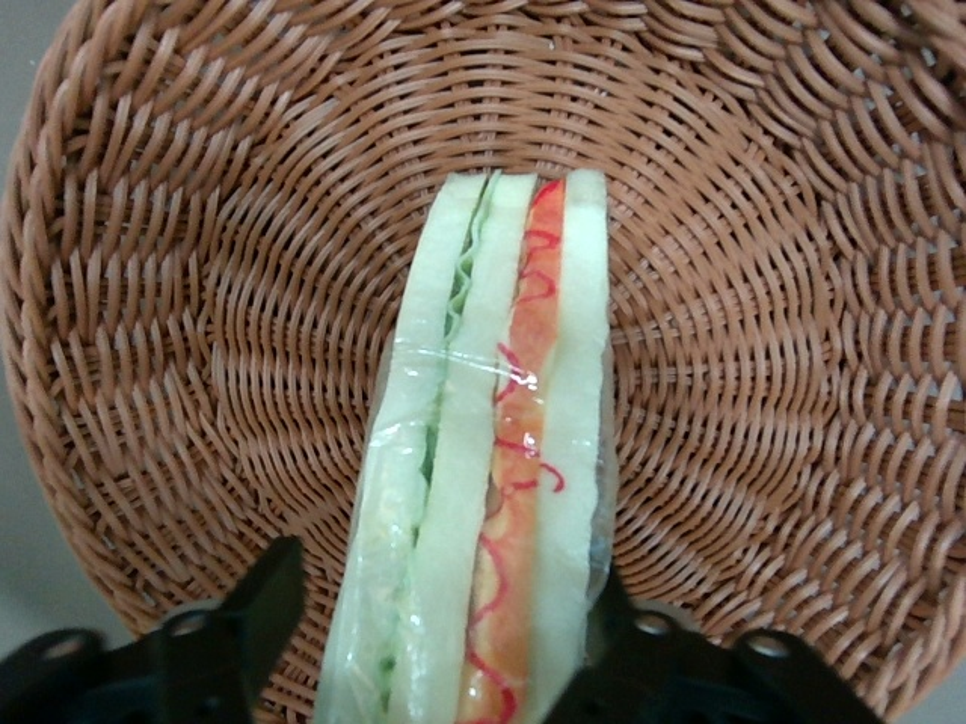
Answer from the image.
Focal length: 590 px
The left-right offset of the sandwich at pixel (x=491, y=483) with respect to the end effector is 1.3 centimetres to the right.
